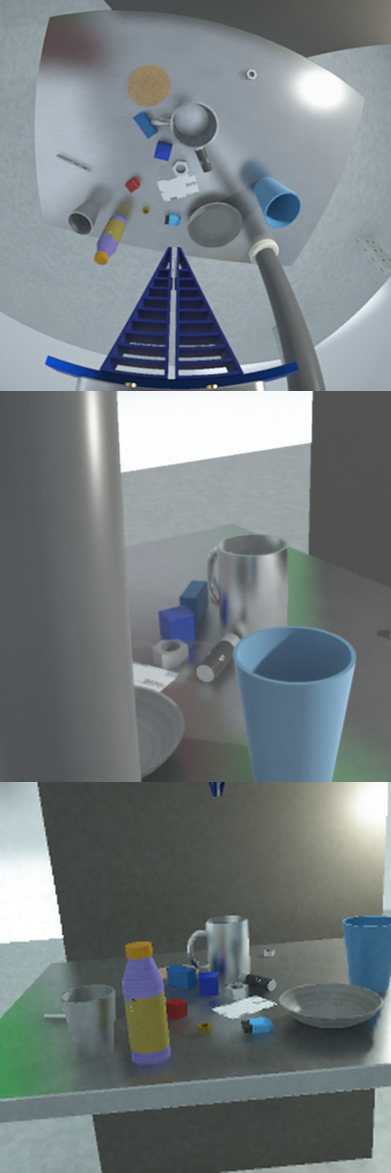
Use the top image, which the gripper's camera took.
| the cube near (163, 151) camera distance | 38 cm. |
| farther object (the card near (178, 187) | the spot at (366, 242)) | The spot at (366, 242). |
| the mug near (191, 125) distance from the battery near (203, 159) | 8 cm. |
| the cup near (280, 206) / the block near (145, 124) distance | 34 cm. |
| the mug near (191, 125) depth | 39 cm. |
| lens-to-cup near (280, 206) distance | 43 cm. |
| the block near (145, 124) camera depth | 35 cm. |
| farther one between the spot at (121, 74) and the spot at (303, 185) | The spot at (303, 185). |
